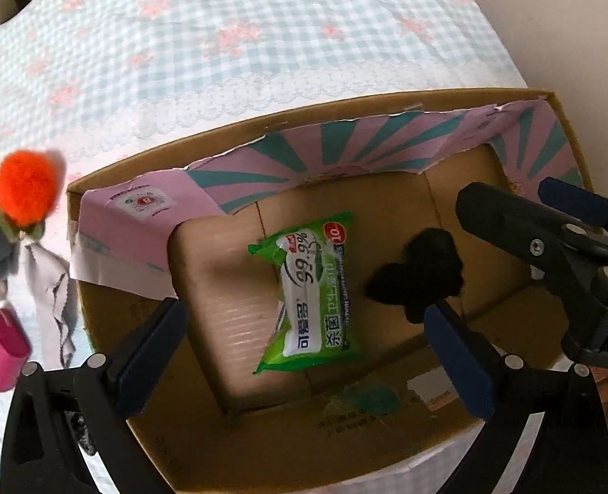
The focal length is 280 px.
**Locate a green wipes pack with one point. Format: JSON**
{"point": [311, 294]}

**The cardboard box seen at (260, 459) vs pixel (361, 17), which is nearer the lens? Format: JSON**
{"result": "cardboard box seen at (260, 459)"}

